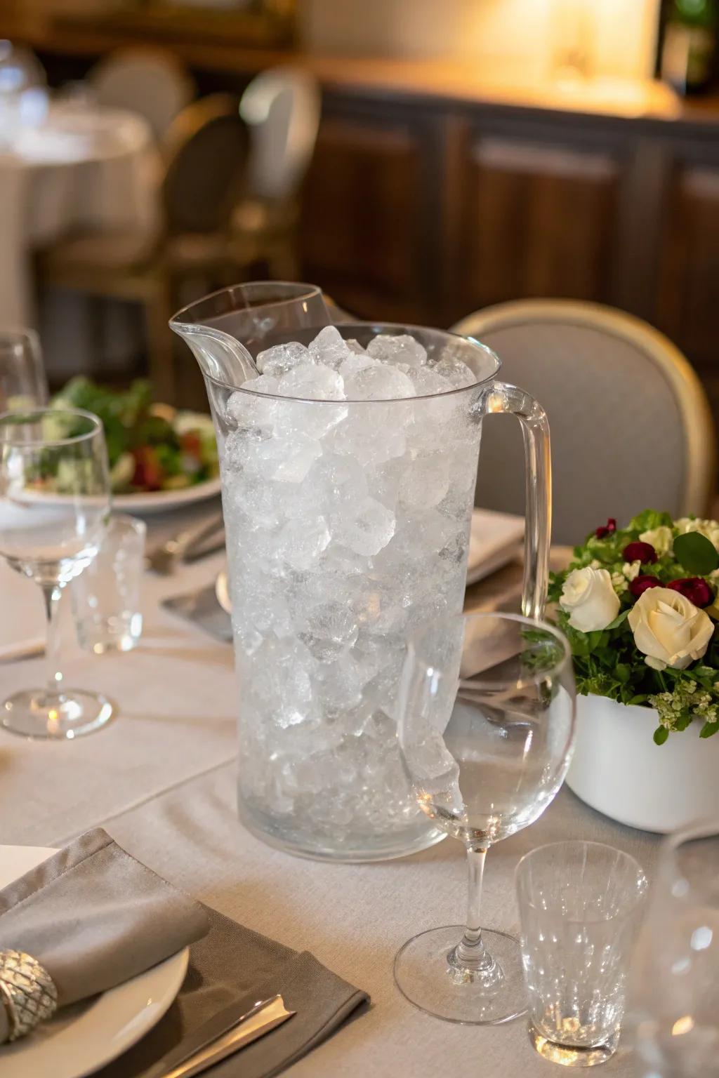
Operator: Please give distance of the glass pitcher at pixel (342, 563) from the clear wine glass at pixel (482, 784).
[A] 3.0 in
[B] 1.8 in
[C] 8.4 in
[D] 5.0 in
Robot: [D]
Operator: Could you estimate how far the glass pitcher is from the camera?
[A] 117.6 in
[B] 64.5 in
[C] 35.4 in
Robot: [C]
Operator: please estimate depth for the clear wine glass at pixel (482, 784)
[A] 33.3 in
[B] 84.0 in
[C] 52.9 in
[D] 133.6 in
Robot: [A]
